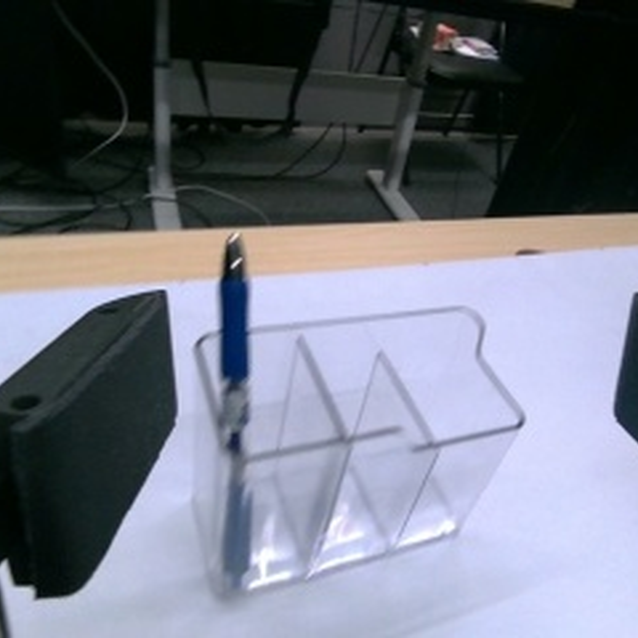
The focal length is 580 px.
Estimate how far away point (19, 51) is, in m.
1.26
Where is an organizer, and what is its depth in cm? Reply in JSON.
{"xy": [277, 506], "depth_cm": 21.0}
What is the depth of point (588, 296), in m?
0.50
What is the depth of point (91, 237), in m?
0.45
